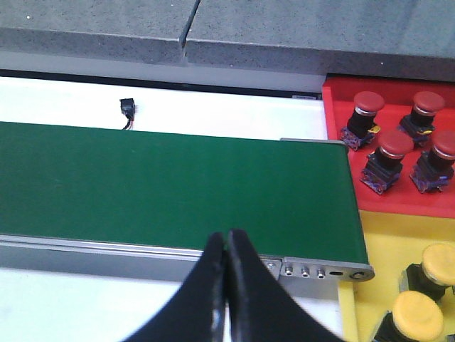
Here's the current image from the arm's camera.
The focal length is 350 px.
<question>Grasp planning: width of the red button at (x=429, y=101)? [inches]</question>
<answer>1.4 inches</answer>
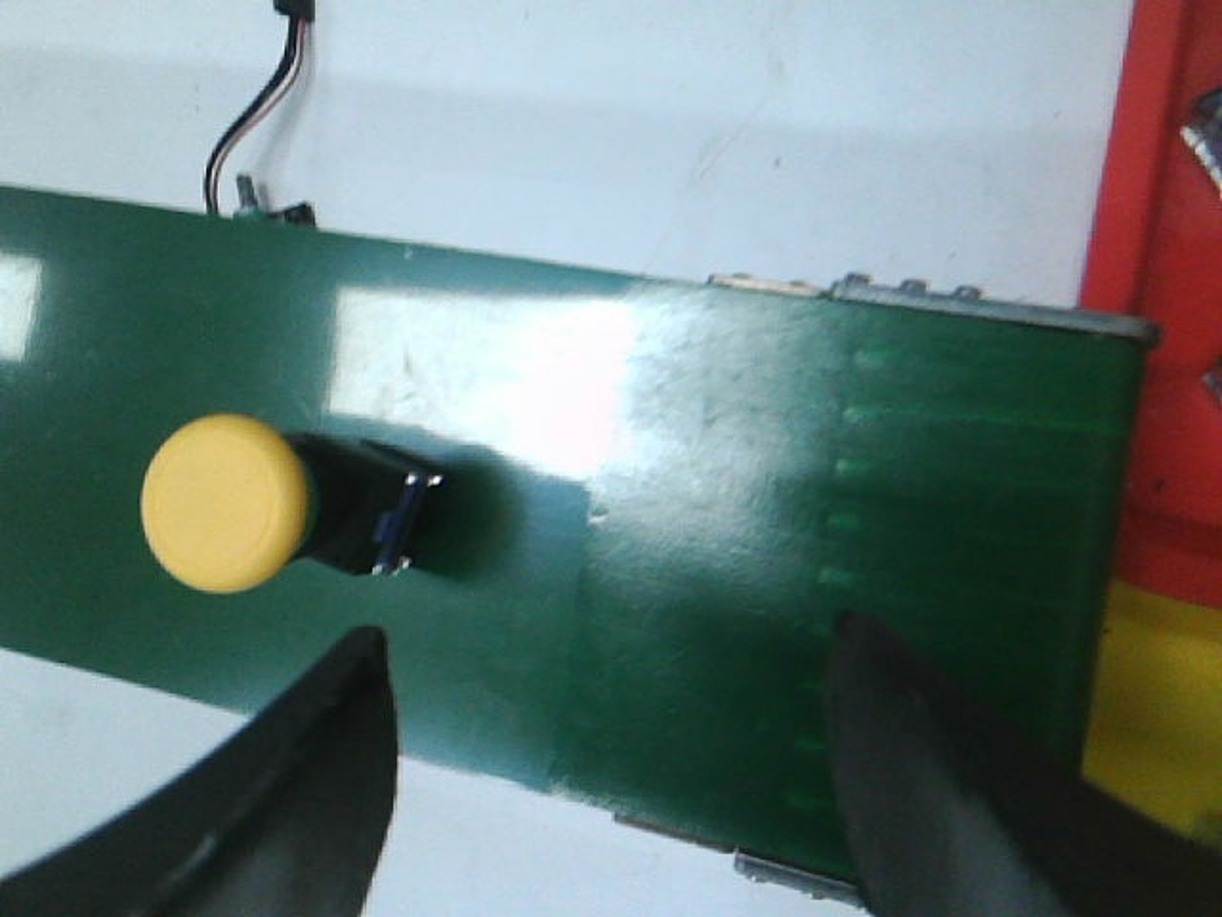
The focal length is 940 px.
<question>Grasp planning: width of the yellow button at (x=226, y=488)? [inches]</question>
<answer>1.3 inches</answer>
